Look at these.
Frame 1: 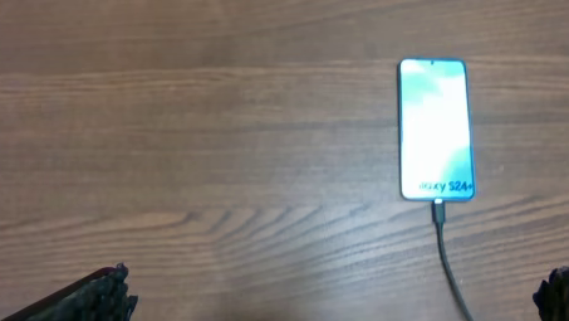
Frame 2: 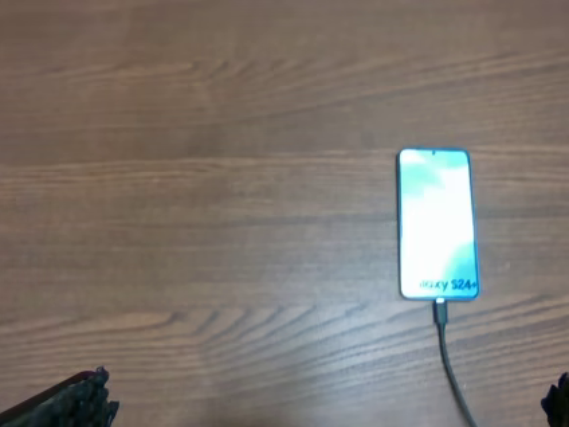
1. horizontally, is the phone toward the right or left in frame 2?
Right.
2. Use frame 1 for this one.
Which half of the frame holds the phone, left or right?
Right.
